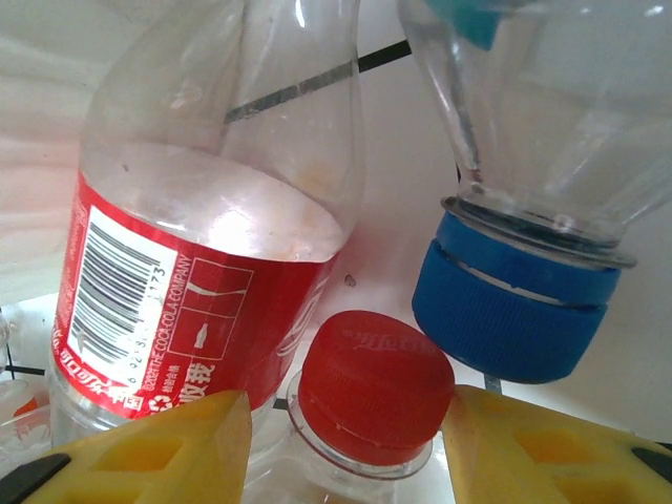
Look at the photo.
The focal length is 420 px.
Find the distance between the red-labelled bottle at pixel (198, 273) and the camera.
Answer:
7.2 centimeters
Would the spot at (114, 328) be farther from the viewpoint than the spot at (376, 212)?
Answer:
no
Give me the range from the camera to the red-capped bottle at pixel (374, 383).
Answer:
7.8 centimeters
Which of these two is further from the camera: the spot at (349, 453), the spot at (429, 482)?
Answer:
the spot at (429, 482)
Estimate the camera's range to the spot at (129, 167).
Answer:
7.7 centimeters
